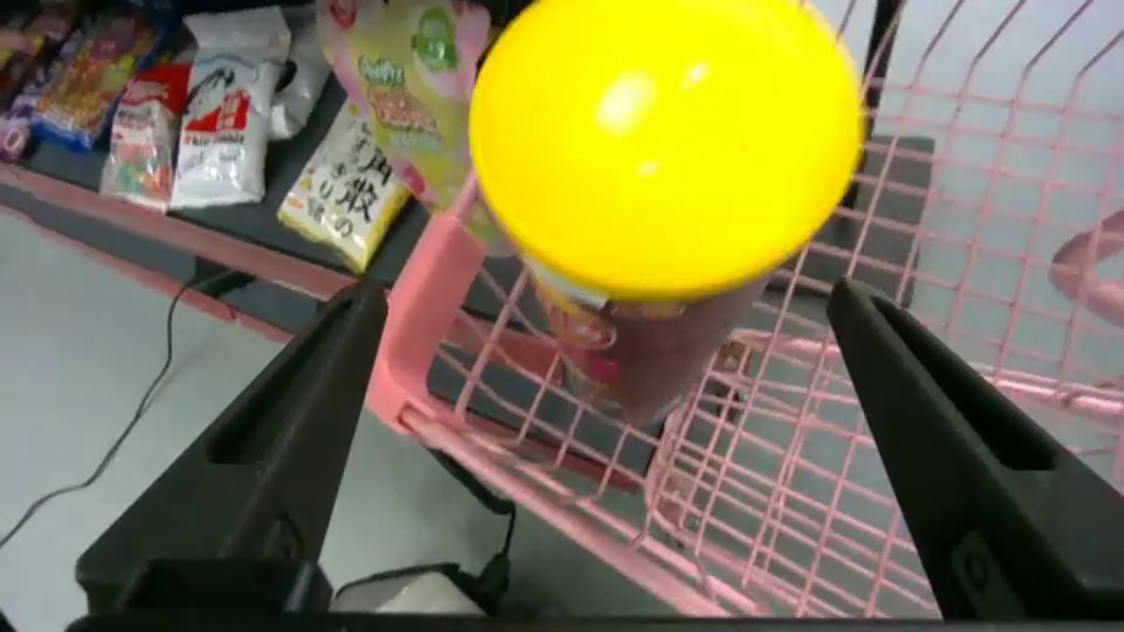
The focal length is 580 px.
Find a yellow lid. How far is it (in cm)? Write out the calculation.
Location: (664, 120)
Opposite edges: (471, 150), (857, 150)
Apparent span = 857 - 471 = 386 px
Real span ~ 6.6 cm
Depth = focal length * real span / apparent span = 580 * 6.6 / 386 = 9.9 cm
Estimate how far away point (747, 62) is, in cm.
9.3
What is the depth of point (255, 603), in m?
0.06
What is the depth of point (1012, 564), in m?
0.07
